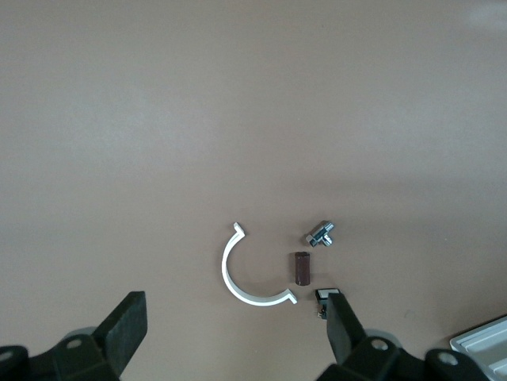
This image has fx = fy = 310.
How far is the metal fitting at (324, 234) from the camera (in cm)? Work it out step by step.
Physical size ≈ 5.9 cm
Opposite edges: (312, 246), (334, 225)
Size in pixels = sqrt((334 - 312)^2 + (246 - 225)^2) = 30 px
Depth = focal length * physical size / size in pixels = 310 * 5.9 / 30 = 61.0 cm
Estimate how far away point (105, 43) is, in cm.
55.6
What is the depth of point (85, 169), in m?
0.58
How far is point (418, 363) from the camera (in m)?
0.10
